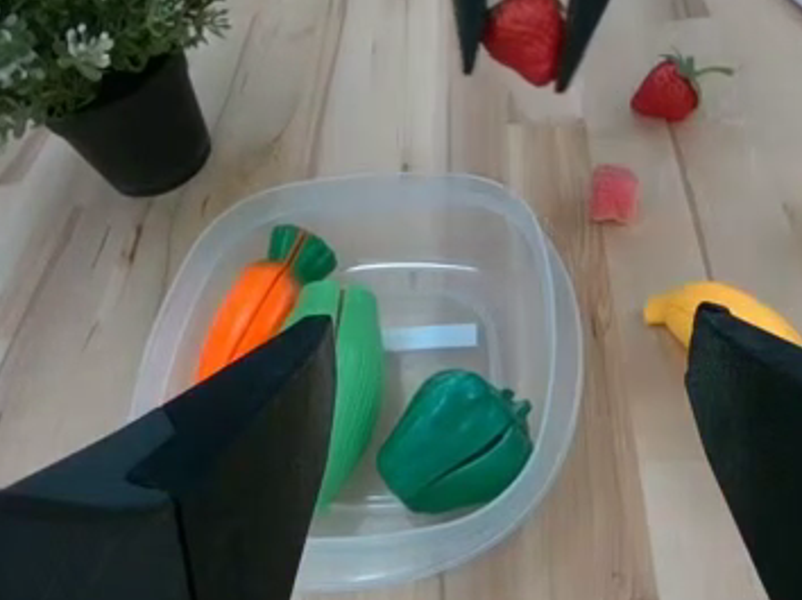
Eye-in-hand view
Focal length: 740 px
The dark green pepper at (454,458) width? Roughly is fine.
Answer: Approximately 4 centimetres.
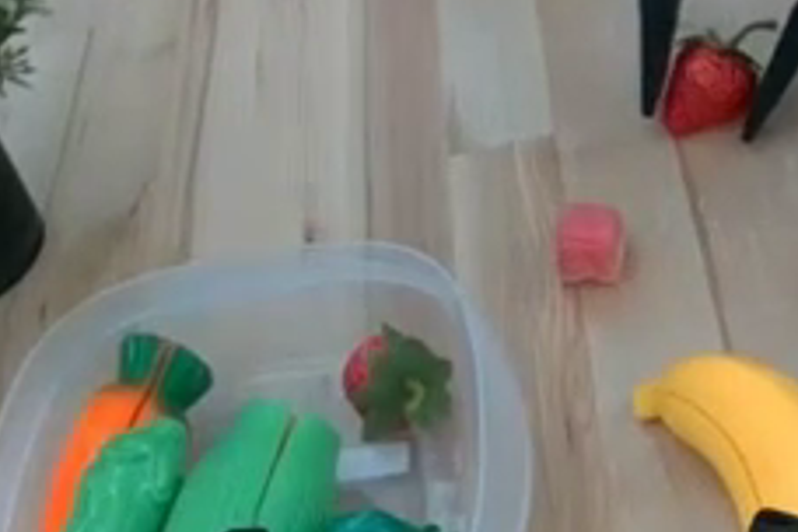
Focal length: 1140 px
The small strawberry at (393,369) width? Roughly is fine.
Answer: Approximately 3 centimetres.
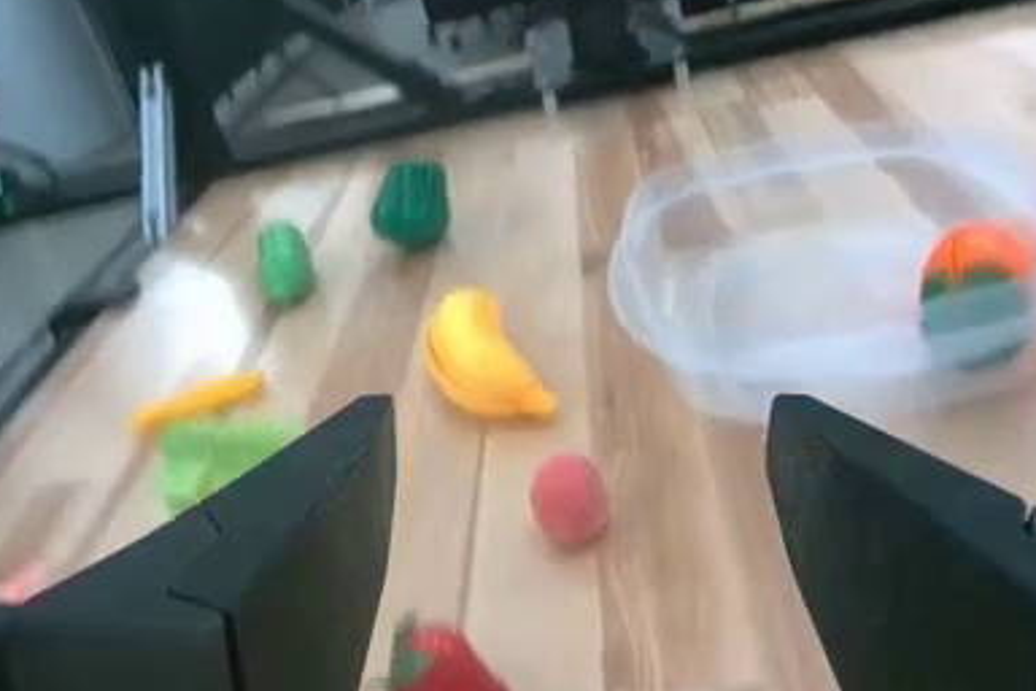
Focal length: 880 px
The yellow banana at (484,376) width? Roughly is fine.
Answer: Approximately 4 centimetres.
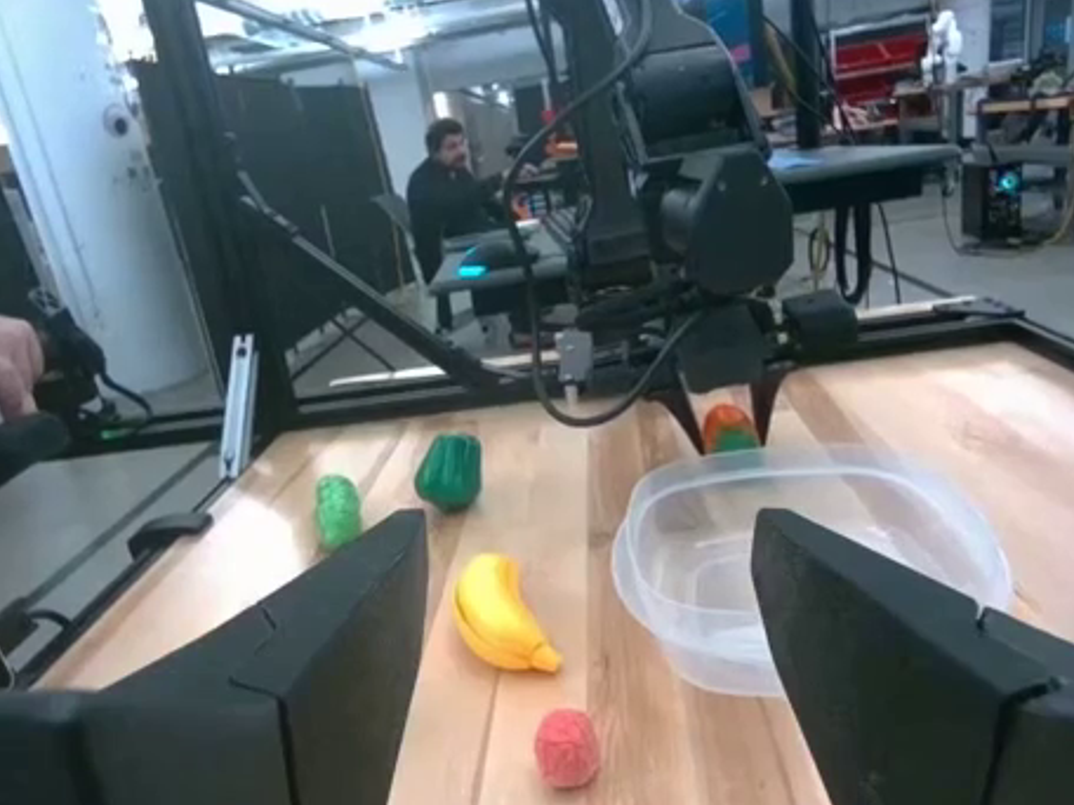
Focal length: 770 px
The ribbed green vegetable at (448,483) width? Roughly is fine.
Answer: Approximately 4 centimetres.
